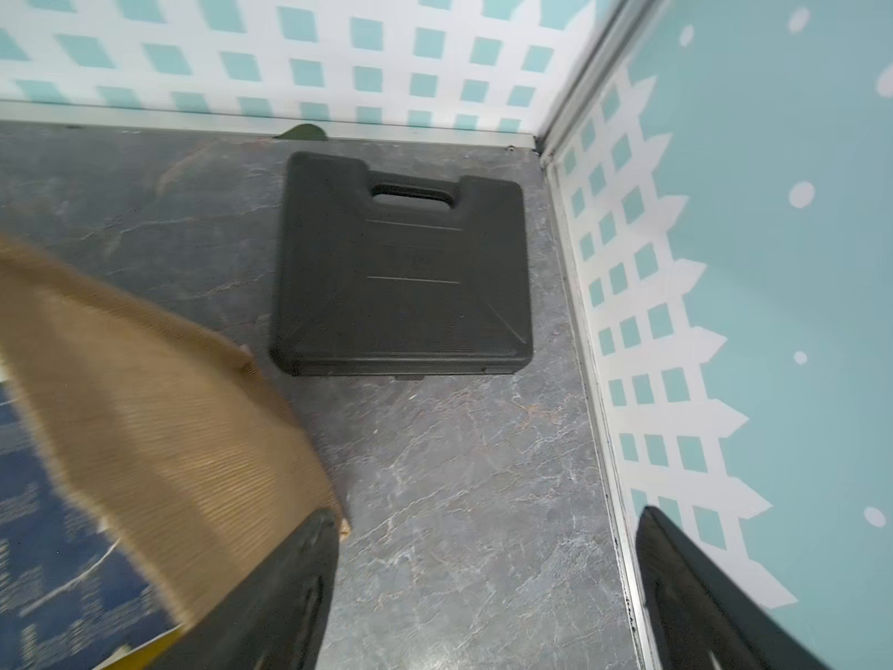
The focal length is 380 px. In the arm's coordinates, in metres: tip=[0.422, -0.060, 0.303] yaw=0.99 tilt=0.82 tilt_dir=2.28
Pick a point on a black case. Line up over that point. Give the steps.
Black case: pixel (403, 285)
Where the gripper would land: (403, 475)
Error right in the image ≈ -0.019 m
Error up in the image ≈ 0.154 m
Image right, in the arm's axes = (cos(yaw), sin(yaw)) = (cos(0.99), sin(0.99)) = (0.549, 0.836)
Image up, in the arm's axes = (-sin(yaw), cos(yaw)) = (-0.836, 0.549)
Move = error right × image right + error up × image up = -0.019 × (0.549, 0.836) + 0.154 × (-0.836, 0.549) = (-0.139, 0.069) m
Target = tip + move = (0.422, -0.060) + (-0.139, 0.069) = (0.283, 0.009) m
Distance to move = √((-0.139)² + 0.069²) = 0.155 m
Lined up before the move (within 0.02 m)? 0.155 ≥ 0.02, so no
